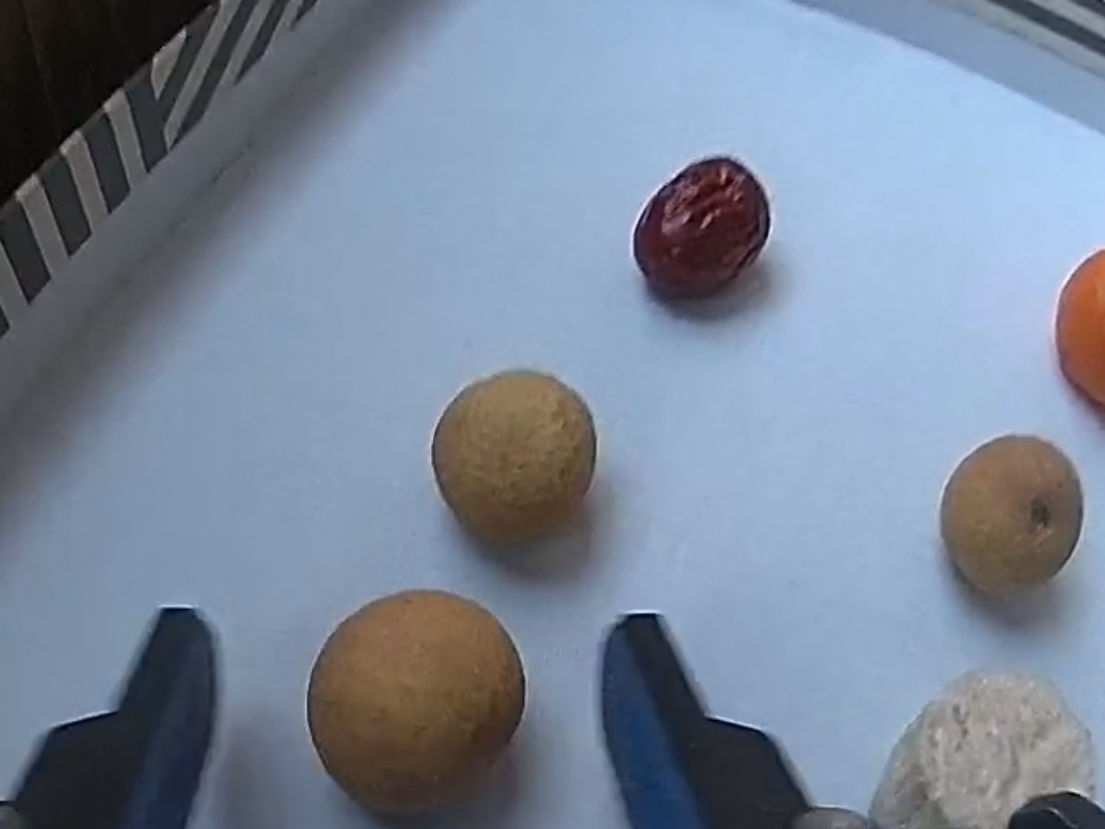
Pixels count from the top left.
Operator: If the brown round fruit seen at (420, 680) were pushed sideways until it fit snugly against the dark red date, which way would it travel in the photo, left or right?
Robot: Right.
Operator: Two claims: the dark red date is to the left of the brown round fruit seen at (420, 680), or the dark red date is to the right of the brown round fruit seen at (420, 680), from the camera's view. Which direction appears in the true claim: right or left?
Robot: Right.
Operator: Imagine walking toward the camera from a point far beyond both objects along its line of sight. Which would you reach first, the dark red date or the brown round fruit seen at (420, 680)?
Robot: The dark red date.
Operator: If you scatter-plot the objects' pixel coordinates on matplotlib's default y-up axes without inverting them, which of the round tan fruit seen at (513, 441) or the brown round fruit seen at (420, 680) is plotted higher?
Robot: The brown round fruit.
